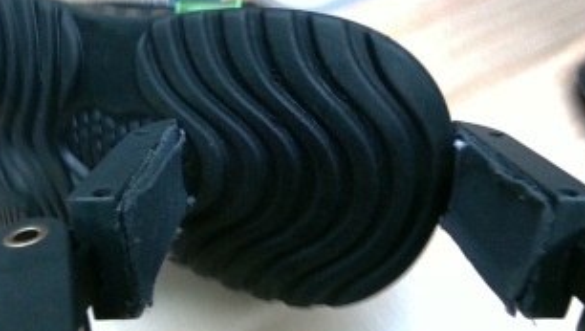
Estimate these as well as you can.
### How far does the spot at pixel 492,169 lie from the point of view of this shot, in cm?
8.3cm

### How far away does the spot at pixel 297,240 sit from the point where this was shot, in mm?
105mm

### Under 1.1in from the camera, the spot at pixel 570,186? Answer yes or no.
no

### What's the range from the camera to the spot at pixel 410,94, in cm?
9.2cm

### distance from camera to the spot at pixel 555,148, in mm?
195mm

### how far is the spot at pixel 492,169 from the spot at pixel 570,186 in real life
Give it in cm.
1.4cm

